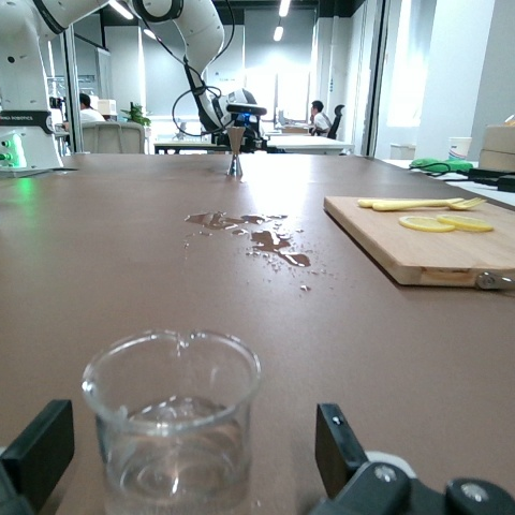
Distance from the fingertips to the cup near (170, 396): 40 millimeters.
